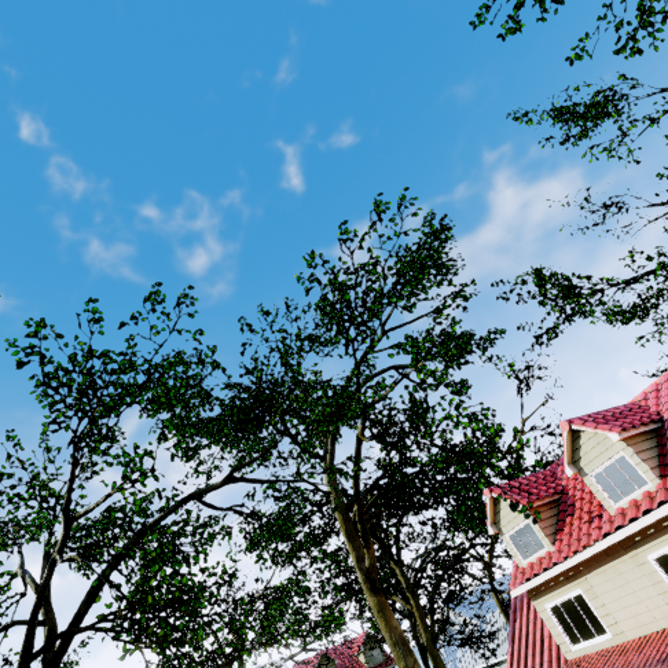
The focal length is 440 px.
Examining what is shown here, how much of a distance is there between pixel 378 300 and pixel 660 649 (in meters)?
13.5

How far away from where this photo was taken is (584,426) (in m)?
15.0

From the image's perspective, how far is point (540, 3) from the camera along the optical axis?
12.9 m

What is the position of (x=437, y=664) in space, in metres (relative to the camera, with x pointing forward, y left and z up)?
(29.63, -6.19, -20.22)

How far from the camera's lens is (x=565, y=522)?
17323 mm

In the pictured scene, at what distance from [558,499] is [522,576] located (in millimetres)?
3179

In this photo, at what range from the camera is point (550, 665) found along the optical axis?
18.9 m

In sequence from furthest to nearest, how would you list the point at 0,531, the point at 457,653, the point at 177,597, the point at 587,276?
the point at 457,653 > the point at 587,276 > the point at 0,531 > the point at 177,597

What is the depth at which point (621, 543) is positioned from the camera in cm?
1484

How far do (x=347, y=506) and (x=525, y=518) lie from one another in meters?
12.5

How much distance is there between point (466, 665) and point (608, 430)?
162 feet

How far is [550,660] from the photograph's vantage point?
19015 mm

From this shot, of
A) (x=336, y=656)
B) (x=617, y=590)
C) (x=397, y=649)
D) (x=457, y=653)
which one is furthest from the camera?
(x=457, y=653)

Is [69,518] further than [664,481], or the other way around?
[664,481]

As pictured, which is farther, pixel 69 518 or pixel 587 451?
pixel 587 451

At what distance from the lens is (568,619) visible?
1687 centimetres

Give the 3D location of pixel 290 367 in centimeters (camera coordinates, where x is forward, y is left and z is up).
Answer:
(2690, 278, -191)

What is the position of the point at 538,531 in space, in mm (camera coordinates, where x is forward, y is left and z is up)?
(17449, -7362, -7111)

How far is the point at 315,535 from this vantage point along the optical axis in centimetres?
3764

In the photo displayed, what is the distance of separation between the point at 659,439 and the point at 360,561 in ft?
53.2

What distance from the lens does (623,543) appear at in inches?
583

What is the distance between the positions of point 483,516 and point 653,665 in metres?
14.3
